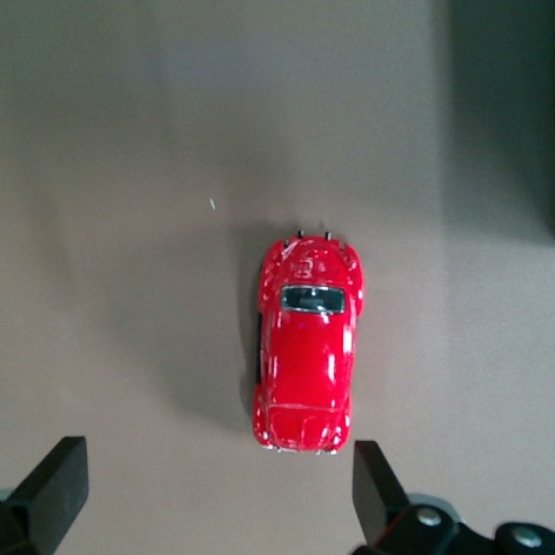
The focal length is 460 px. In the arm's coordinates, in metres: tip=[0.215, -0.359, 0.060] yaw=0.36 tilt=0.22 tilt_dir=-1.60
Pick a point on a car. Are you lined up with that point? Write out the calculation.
Car: at (311, 294)
Going straight down, the gripper lands at: (242, 360)
Gap right in the picture ≈ 0.031 m
Gap up in the picture ≈ 0.046 m
Picture right, in the arm's axes = (cos(yaw), sin(yaw)) = (cos(0.36), sin(0.36)) = (0.936, 0.352)
Picture up, in the arm's axes = (-sin(yaw), cos(yaw)) = (-0.352, 0.936)
Move = gap right × picture right + gap up × picture up = 0.031 × (0.936, 0.352) + 0.046 × (-0.352, 0.936) = (0.013, 0.054) m
Target = tip + move = (0.215, -0.359) + (0.013, 0.054) = (0.228, -0.305) m
Length of the move = √(0.013² + 0.054²) = 0.056 m
Lined up (within 0.02 m)? 0.056 ≥ 0.02, so no
